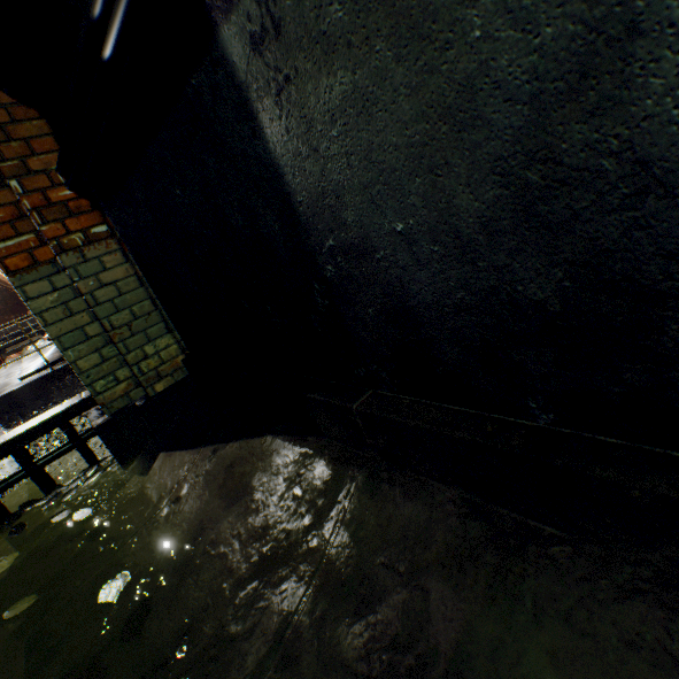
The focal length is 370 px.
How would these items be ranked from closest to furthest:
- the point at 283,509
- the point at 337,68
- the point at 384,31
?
the point at 384,31 → the point at 337,68 → the point at 283,509

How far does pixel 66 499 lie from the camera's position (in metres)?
2.53

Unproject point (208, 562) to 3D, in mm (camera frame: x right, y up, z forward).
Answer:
(-558, -955, 1599)

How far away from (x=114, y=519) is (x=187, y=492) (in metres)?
0.62

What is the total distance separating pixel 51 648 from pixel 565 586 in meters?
2.08

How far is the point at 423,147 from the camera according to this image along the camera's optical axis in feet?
2.46

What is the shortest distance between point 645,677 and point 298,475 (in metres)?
1.15

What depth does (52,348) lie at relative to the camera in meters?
10.9

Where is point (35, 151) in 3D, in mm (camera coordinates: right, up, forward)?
(-1847, 1149, 2281)

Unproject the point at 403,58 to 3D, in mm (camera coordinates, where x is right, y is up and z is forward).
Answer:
(123, 532, 688)

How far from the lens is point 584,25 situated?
1.64 ft

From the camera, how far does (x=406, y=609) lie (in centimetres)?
100

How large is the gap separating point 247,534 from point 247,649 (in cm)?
40

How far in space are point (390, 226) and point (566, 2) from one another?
1.62ft

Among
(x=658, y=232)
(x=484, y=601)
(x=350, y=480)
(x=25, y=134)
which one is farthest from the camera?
(x=25, y=134)

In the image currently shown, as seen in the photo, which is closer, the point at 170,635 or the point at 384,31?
the point at 384,31

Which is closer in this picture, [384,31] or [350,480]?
[384,31]

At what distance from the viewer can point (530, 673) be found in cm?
77

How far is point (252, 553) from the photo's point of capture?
1.48 meters

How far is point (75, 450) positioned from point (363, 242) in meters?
3.90

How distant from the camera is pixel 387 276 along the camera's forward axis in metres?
1.01

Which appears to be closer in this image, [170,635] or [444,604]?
[444,604]

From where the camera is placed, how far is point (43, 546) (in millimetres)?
2363
